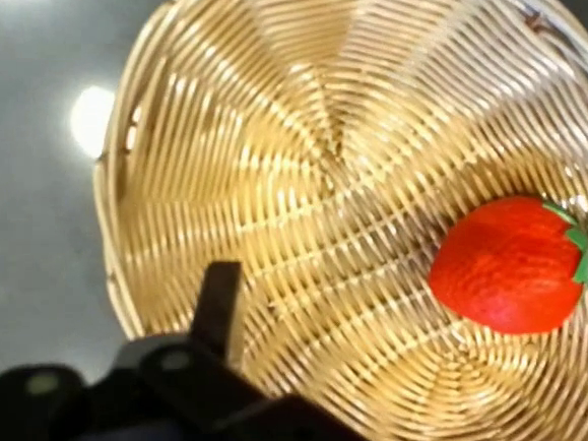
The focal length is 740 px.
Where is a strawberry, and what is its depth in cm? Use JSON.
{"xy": [510, 265], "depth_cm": 22.9}
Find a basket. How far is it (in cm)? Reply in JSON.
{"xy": [310, 93], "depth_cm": 25.0}
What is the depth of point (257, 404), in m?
0.098
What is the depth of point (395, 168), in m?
0.260
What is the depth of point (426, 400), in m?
0.285
